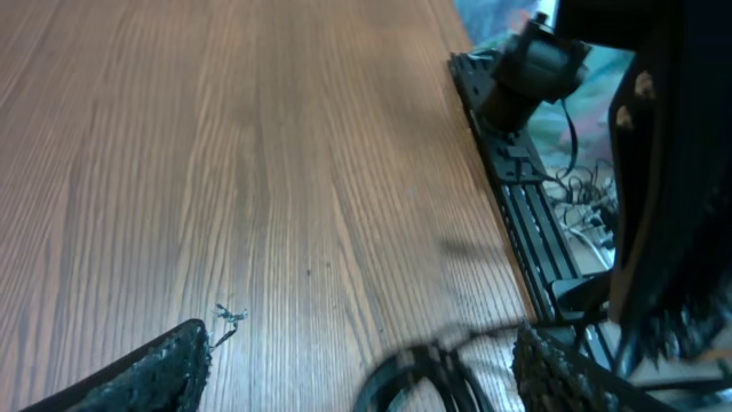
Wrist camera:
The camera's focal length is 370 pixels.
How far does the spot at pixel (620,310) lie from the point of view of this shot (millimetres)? 92mm.
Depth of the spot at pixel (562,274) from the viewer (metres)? 0.405m.
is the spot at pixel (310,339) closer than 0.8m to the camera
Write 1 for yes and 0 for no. 1
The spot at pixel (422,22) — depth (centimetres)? 64.4cm.
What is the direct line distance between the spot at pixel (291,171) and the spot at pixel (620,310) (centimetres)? 38.9cm.
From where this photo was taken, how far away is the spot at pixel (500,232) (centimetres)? 44.5cm.
